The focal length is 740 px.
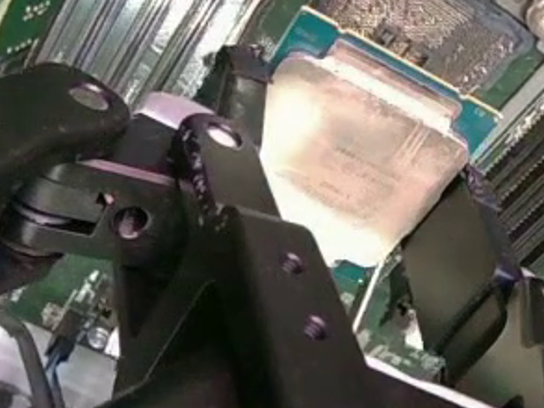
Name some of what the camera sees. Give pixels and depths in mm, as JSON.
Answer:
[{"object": "cpu", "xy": [364, 158], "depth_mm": 144}]

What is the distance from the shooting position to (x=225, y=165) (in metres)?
0.105

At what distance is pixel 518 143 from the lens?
0.200 meters

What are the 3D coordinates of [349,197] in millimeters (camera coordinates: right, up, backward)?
(16, 1, -148)

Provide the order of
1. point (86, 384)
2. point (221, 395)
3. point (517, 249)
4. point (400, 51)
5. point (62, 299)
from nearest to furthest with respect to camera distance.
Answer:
point (221, 395)
point (400, 51)
point (517, 249)
point (62, 299)
point (86, 384)

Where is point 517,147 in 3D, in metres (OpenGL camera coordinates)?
(0.068, 0.016, -0.201)

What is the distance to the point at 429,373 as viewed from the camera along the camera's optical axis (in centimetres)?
25.9

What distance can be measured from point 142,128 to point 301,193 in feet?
0.143

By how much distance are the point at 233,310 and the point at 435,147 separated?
0.074 meters

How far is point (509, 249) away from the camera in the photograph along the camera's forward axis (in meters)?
0.132

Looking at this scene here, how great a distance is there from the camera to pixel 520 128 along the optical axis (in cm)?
19.7

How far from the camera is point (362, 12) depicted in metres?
0.176

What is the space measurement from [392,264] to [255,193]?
133 millimetres

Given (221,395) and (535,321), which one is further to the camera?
(535,321)

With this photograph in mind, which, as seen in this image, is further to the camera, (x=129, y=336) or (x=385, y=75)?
(x=385, y=75)

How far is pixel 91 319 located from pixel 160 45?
0.106 metres

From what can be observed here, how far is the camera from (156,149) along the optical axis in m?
0.112

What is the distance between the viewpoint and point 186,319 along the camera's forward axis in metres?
0.092
